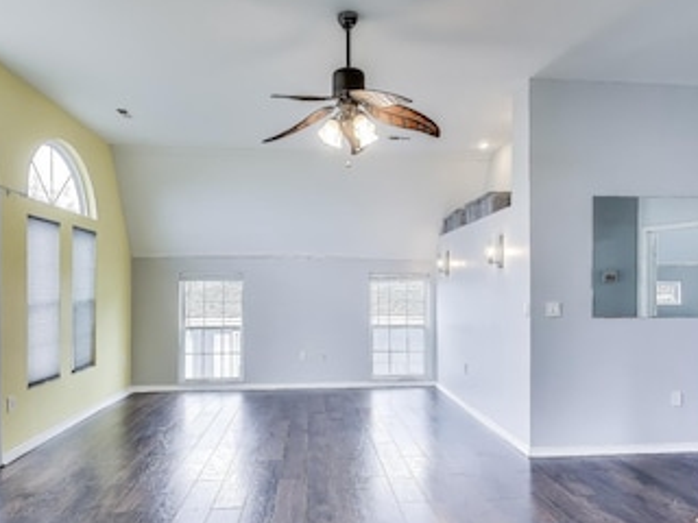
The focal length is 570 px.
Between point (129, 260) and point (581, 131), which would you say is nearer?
point (581, 131)

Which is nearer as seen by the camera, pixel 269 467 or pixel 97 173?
pixel 269 467

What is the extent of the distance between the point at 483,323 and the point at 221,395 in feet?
11.6

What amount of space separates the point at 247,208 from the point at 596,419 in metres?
4.66

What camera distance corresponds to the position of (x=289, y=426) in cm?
546

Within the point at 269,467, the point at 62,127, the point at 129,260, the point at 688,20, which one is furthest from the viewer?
the point at 129,260

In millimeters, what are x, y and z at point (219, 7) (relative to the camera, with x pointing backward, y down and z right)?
(-3332, -1421, -730)

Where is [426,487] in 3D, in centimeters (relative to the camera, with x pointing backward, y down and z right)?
(-365, 151, 52)

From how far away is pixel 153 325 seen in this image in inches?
299

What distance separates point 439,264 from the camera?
24.6ft

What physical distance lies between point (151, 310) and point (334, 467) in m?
4.42

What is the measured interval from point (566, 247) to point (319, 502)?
8.77 feet

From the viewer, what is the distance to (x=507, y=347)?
4.88 metres

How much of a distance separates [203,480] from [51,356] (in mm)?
2208

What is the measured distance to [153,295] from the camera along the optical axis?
764cm

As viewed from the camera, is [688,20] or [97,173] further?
[97,173]

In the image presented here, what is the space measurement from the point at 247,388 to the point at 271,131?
3.56 meters

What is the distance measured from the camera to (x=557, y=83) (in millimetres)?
4484

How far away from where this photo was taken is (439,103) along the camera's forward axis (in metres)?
4.98

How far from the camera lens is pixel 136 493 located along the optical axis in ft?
11.8

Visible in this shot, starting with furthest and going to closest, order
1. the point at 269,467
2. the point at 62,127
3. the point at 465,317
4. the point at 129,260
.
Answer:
the point at 129,260 → the point at 465,317 → the point at 62,127 → the point at 269,467

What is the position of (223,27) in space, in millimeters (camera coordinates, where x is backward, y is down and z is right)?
(-3573, -1408, -758)

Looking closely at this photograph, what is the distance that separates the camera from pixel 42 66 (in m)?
4.29
